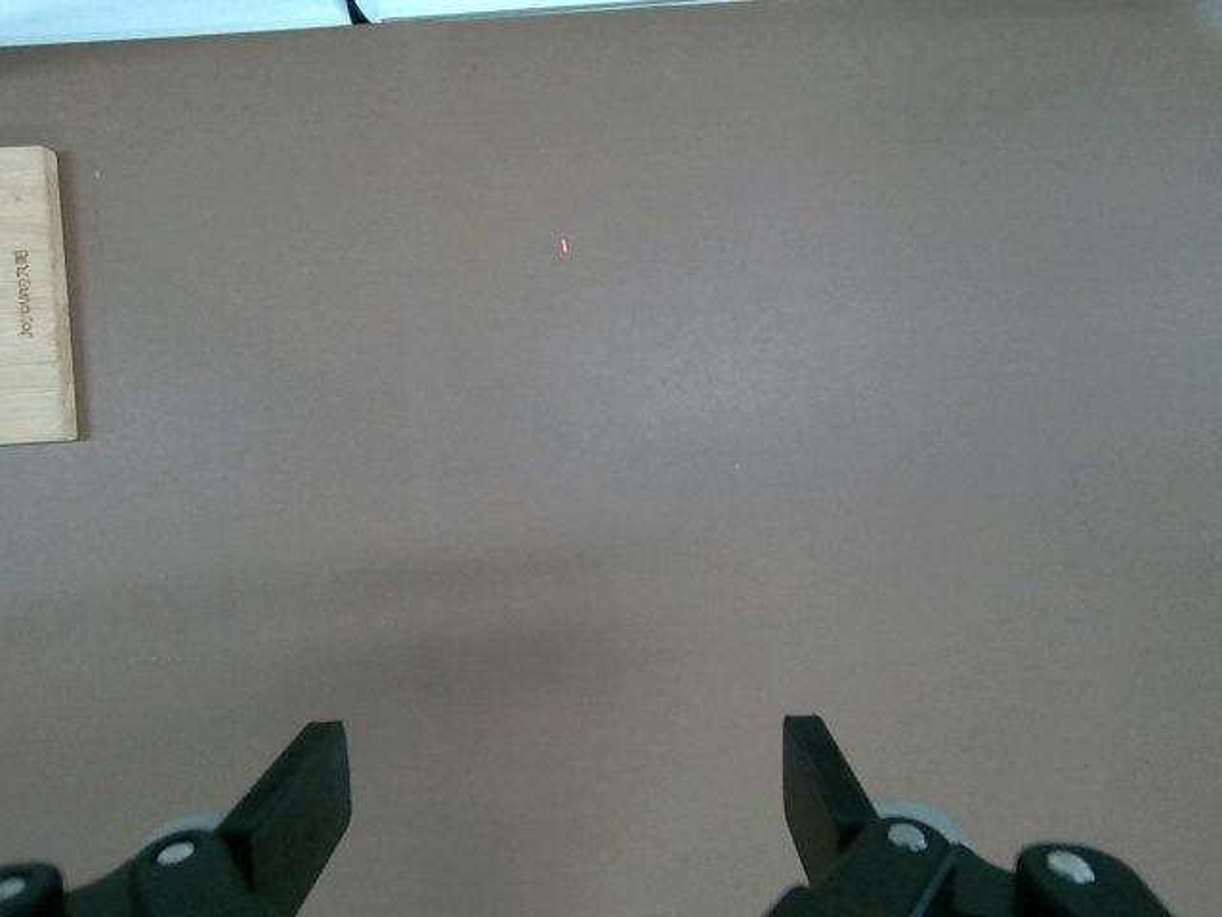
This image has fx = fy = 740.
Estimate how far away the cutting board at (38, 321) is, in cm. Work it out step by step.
Actual size ≈ 23.9 cm
Edge pixels: (38, 148), (38, 442)
Size in the image = 442 - 148 = 294 px
Distance from the camera = focal length · actual size / size in the image = 740 · 23.9 / 294 = 60.2 cm
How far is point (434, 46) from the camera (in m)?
0.610
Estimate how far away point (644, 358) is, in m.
0.612
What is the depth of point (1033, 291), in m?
0.610
